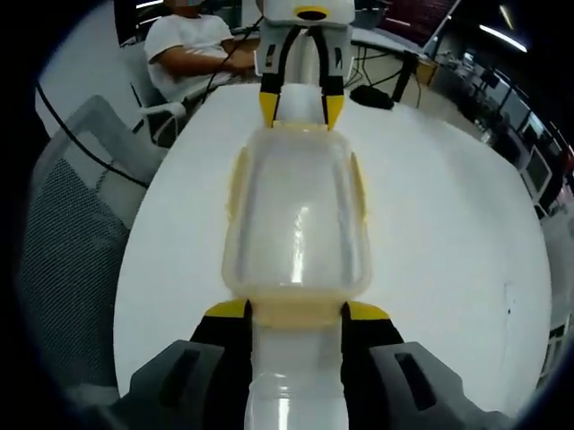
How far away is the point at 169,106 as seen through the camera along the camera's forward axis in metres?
0.446

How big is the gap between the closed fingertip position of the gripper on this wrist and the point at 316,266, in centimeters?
3.1

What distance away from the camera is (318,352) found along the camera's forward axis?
5.21 inches

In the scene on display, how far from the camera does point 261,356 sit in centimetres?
12.9

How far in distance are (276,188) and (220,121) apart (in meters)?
0.193

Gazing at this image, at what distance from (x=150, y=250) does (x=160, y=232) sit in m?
0.025

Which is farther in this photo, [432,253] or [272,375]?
[432,253]

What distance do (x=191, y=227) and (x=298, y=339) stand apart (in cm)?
15.3

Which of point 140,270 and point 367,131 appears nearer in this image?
point 140,270

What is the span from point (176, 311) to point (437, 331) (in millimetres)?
271

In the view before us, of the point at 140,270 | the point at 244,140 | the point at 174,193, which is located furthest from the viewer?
the point at 244,140

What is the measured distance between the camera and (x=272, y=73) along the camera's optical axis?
0.153 meters

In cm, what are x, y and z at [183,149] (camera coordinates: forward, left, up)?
(24.1, 16.9, 10.4)

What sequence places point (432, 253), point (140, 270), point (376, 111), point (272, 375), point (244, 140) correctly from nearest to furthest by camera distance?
point (272, 375) → point (140, 270) → point (432, 253) → point (244, 140) → point (376, 111)

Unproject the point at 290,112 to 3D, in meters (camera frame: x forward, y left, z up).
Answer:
(0.287, 0.008, 0.178)

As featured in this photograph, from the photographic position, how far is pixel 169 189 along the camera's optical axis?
0.672 ft

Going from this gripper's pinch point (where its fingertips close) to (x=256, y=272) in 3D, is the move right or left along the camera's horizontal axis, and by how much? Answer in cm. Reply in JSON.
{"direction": "left", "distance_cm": 4.3}

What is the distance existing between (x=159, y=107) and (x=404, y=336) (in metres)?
0.841

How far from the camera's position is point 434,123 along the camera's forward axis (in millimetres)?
340

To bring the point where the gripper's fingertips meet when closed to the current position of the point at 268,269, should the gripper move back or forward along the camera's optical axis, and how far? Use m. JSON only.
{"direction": "forward", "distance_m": 0.023}

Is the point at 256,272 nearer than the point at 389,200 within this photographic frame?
Yes

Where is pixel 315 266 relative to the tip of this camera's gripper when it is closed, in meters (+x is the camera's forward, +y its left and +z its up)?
(0.026, -0.006, 0.015)

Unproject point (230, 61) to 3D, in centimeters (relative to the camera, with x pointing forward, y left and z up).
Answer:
(51.6, 24.9, 60.3)

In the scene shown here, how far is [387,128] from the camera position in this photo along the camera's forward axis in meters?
0.287

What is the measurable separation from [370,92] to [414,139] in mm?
137

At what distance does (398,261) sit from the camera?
0.571 ft

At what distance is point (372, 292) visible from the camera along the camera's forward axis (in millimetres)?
159
